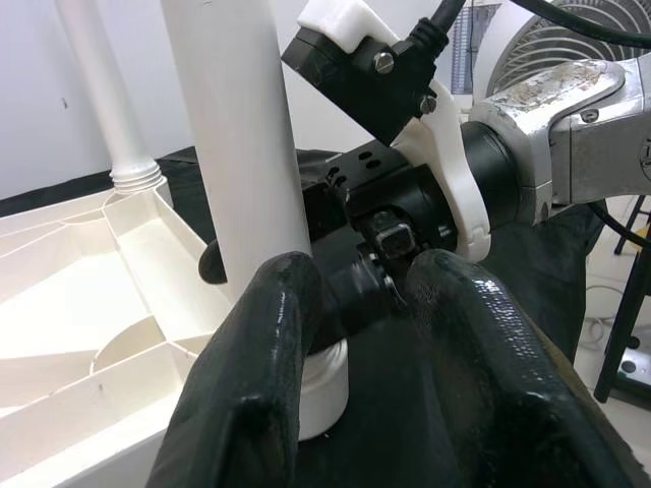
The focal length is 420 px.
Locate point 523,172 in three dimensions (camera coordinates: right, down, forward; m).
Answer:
(0.080, -0.030, 0.170)

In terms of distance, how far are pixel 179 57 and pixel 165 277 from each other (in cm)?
20.7

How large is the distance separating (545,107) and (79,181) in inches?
22.49

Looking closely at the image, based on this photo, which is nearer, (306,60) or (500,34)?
(306,60)

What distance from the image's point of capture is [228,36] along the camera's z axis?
129mm

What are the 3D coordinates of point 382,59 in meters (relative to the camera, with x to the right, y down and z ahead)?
(0.017, -0.058, 0.130)

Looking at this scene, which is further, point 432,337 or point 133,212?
point 133,212

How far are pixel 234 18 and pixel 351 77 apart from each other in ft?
0.13

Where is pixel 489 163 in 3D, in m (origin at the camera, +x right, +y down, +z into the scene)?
(0.066, -0.033, 0.170)

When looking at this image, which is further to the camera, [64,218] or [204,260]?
[64,218]

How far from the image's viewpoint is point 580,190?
0.17 metres

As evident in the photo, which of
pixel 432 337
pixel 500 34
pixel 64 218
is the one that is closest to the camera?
pixel 432 337

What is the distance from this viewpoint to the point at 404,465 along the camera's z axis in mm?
177

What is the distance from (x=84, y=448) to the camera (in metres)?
0.18

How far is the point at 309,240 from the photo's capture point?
0.17m

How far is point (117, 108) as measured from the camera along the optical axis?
43.3cm

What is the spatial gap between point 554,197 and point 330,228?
0.321ft

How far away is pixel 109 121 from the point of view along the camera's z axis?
0.43 m

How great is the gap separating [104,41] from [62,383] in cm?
35.4

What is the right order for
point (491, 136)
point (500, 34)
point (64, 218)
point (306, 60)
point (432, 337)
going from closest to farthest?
point (432, 337) < point (306, 60) < point (491, 136) < point (500, 34) < point (64, 218)

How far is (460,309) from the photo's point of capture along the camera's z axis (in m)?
0.07

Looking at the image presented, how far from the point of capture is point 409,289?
10.0 centimetres

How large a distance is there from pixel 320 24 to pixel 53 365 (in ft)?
0.72
